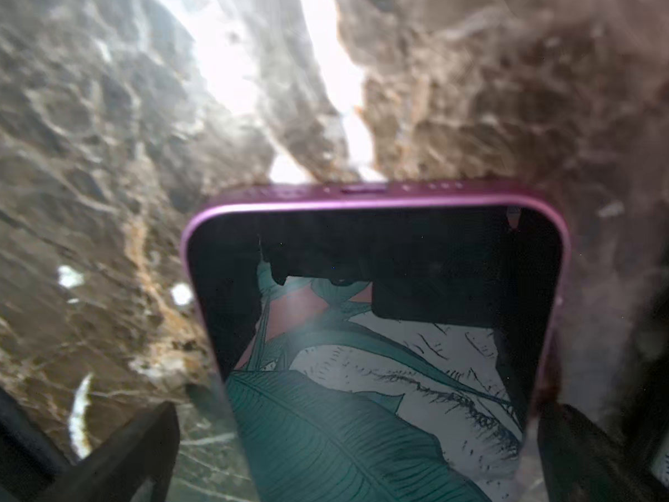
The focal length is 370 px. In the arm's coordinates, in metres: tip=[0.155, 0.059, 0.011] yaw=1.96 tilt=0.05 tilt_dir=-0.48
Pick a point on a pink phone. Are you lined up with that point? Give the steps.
Pink phone: at (373, 331)
Spot straight below the gripper: (355, 420)
Error right in the image ≈ 0.004 m
Error up in the image ≈ 0.030 m
Image right, in the arm's axes = (cos(yaw), sin(yaw)) = (cos(1.96), sin(1.96)) = (-0.379, 0.925)
Image up, in the arm's axes = (-sin(yaw), cos(yaw)) = (-0.925, -0.379)
Move = error right × image right + error up × image up = 0.004 × (-0.379, 0.925) + 0.030 × (-0.925, -0.379) = (-0.029, -0.008) m
New position = tip + move = (0.155, 0.059) + (-0.029, -0.008) = (0.126, 0.051) m
Length of the move = √((-0.029)² + (-0.008)²) = 0.030 m
Lined up (within 0.02 m)? 0.030 ≥ 0.02, so no
